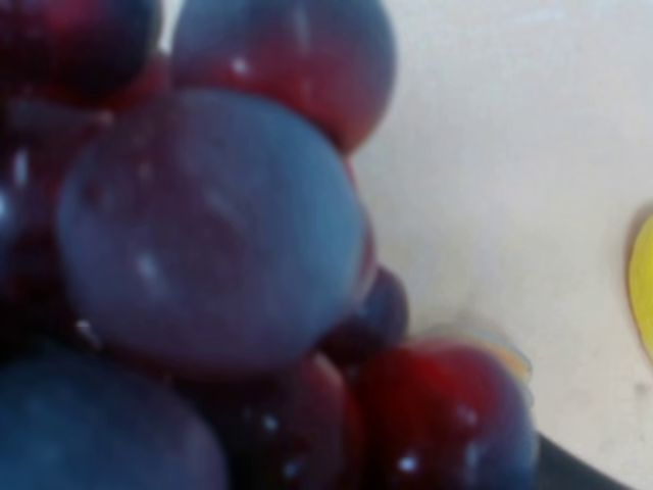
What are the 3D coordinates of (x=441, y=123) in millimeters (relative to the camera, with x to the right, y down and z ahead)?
(46, -57, 265)

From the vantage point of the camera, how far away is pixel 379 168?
0.259 meters

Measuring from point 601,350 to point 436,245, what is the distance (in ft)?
0.258

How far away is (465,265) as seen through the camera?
0.254m

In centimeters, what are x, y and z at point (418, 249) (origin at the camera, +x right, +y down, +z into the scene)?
(3.5, -0.3, 25.4)

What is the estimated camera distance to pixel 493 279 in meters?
0.255

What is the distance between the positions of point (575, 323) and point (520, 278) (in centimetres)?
2.8

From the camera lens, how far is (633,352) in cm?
25.5

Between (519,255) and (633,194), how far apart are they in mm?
57

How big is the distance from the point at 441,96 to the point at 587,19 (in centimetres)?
7.6

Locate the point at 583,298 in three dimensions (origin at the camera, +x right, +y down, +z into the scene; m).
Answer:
(0.102, 0.017, 0.257)

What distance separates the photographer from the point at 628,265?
26.1cm

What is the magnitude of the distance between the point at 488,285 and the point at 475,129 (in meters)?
0.067

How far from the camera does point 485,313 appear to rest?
252 mm

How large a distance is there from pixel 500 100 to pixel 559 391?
0.404ft

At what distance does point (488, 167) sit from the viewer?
0.263 metres

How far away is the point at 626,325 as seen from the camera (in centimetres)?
25.7

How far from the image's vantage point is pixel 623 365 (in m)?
0.254
